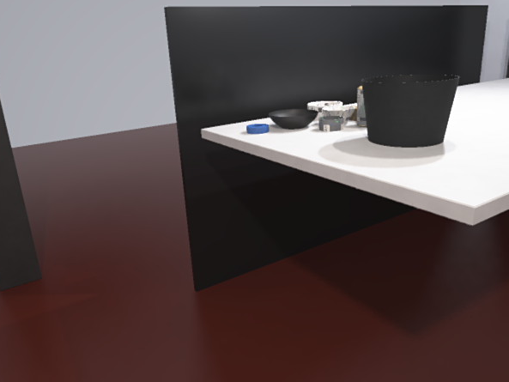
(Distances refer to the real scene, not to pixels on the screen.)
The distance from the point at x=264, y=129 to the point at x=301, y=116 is 4 in.
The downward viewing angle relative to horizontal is 20°.
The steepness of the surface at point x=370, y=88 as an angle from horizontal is 82°.
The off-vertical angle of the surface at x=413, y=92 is 7°.
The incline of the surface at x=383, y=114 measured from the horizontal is 82°.
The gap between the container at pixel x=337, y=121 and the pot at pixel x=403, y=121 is 4 in.
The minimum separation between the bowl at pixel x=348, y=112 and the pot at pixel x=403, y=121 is 5 in.
